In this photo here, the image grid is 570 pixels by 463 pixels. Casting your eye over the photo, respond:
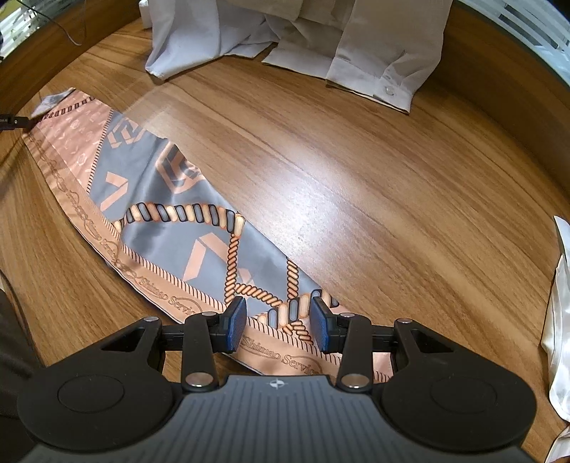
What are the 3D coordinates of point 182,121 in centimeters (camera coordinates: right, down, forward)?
(-10.2, -12.4, 24.7)

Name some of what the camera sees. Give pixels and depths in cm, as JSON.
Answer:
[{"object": "scarf", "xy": [171, 199], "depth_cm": 21.1}]

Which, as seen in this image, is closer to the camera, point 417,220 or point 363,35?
point 417,220

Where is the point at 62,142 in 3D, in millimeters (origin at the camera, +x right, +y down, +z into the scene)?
(-290, -129, 248)

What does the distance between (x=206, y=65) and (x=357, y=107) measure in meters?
0.20

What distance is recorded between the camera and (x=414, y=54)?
0.23 metres

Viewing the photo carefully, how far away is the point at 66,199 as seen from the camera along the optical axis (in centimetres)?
21.5

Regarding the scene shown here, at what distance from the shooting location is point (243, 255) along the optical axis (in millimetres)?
193

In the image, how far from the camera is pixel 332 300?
18.1 cm

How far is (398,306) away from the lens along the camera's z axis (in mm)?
179

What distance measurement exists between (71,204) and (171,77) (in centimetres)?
20.4

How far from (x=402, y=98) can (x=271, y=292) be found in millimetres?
258

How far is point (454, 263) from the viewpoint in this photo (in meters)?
0.19

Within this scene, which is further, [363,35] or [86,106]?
[86,106]

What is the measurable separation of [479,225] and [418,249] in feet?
0.27

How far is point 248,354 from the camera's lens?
0.550 ft

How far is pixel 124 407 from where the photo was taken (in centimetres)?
4.1

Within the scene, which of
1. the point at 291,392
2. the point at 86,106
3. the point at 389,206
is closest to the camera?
the point at 291,392
